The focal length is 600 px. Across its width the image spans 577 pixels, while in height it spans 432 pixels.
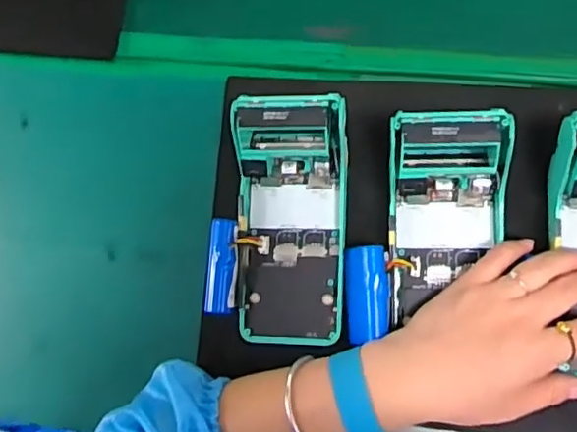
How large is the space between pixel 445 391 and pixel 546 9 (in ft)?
1.413

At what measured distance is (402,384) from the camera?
1.204 feet

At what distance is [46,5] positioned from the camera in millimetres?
552

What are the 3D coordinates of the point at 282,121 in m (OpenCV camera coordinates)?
(-0.004, -0.063, 0.397)

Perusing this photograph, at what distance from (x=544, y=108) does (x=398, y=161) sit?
126 millimetres

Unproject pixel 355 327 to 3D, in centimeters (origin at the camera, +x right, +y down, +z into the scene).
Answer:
(4.6, 7.8, 41.8)

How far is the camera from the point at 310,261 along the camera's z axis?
43.3 cm

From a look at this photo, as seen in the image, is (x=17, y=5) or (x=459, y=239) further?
(x=17, y=5)

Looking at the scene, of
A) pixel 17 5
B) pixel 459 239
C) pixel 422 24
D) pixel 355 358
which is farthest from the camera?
pixel 422 24

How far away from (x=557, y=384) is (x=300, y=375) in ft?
0.537

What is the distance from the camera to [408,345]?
0.379 m

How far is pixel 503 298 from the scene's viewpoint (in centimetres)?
37.6

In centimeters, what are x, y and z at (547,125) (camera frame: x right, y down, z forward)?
(18.4, -6.5, 42.8)

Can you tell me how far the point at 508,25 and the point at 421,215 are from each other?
0.305 m

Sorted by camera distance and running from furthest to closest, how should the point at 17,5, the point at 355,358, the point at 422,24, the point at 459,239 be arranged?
the point at 422,24
the point at 17,5
the point at 459,239
the point at 355,358

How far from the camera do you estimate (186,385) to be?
1.315ft

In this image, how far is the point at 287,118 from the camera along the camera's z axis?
39.6 centimetres

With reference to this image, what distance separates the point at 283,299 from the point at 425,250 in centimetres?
10.6

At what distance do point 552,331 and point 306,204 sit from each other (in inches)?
7.22

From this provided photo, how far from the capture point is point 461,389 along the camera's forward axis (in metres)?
0.362

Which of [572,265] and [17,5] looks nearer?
[572,265]

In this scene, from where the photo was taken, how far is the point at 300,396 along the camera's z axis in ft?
1.253

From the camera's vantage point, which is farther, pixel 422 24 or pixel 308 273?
pixel 422 24
